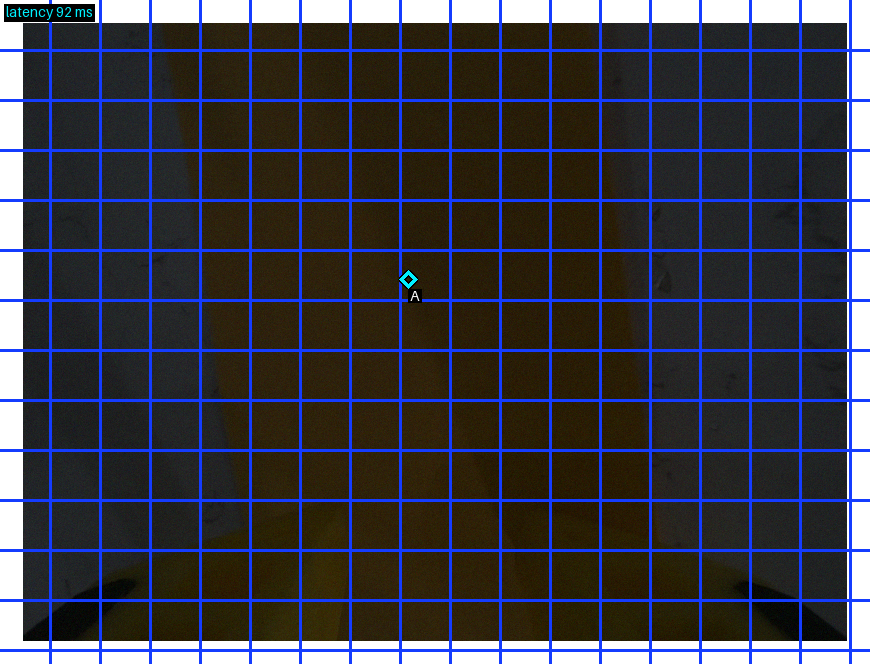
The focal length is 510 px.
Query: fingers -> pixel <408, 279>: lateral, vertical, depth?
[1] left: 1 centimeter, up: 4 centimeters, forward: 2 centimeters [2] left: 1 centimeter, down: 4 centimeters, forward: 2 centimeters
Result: 1
